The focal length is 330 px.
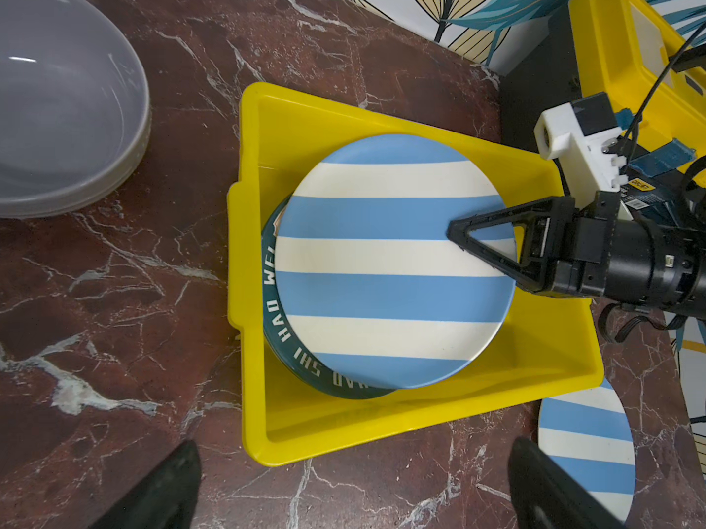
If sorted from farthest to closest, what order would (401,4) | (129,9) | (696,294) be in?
1. (401,4)
2. (129,9)
3. (696,294)

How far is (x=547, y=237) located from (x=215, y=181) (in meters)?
0.29

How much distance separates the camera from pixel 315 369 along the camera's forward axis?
10.80 inches

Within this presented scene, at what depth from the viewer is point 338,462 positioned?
0.30 metres

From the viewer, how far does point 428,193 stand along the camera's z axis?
289 millimetres

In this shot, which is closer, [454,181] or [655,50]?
[454,181]

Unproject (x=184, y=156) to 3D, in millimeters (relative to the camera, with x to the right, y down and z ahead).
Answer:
(-156, -93, 308)

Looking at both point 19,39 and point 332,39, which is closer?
point 19,39

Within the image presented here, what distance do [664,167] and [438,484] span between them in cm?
51.2

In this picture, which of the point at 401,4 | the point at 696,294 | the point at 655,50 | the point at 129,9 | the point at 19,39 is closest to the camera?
the point at 696,294

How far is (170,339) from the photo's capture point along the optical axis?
0.27m

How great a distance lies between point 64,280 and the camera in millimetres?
249

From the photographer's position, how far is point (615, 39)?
38.1cm

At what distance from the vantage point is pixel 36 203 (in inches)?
7.99

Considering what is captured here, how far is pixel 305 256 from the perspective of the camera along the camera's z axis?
0.27 metres

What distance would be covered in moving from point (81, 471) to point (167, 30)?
36.2 centimetres

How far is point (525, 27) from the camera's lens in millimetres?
524

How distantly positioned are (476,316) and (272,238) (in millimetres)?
181

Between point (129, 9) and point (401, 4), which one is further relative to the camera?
point (401, 4)

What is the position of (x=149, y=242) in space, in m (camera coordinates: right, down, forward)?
(-0.170, -0.017, 0.280)

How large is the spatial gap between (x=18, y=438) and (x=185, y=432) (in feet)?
0.33

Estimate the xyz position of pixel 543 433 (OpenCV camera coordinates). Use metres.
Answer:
(0.243, 0.202, 0.421)

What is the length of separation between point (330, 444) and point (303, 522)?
0.13m
